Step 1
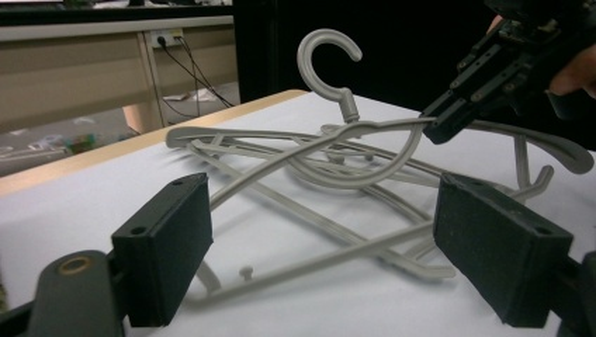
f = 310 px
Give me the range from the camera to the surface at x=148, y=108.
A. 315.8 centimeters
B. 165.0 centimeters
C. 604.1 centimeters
B
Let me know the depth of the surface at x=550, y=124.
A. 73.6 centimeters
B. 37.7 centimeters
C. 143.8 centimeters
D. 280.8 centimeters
A
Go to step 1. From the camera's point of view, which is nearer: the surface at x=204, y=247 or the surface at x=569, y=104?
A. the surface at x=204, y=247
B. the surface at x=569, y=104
A
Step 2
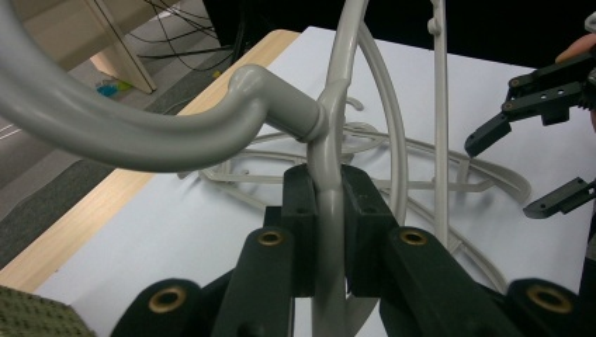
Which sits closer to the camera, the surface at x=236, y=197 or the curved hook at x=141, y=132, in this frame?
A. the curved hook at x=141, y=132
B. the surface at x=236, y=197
A
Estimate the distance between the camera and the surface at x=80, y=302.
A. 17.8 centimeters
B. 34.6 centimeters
B
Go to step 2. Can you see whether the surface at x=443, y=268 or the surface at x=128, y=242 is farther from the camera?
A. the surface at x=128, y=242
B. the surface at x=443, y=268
A
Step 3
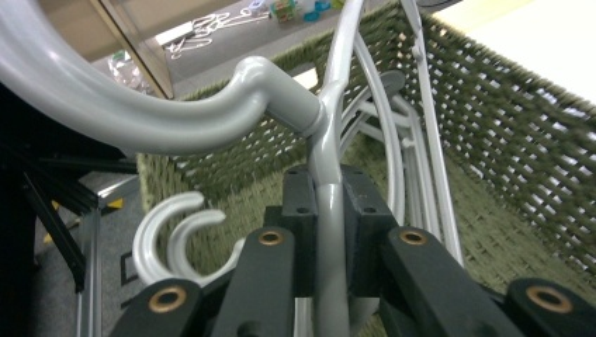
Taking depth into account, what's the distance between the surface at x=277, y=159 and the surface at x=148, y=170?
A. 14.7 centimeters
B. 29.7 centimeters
A
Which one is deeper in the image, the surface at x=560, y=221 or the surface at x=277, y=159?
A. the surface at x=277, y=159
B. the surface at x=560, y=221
A
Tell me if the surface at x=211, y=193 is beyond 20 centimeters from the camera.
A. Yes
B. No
A
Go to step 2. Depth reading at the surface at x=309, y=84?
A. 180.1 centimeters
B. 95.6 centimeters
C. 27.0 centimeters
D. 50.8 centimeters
D
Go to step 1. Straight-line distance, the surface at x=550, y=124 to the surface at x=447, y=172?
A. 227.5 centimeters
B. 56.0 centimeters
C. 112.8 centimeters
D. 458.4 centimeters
B
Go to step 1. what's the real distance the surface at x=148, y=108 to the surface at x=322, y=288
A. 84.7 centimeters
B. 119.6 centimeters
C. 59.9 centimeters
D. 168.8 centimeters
D
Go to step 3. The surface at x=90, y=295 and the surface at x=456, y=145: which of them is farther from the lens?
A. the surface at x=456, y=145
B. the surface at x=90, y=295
B
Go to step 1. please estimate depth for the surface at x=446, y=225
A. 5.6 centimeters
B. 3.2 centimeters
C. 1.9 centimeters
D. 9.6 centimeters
D
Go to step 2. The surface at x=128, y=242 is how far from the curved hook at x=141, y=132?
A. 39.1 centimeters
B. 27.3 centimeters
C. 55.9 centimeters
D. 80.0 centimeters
A
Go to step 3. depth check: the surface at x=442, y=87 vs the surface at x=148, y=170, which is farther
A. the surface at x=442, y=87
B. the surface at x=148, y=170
A
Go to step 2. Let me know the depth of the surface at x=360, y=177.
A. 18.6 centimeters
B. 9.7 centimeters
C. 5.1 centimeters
B
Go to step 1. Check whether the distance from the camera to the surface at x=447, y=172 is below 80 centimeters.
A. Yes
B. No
A
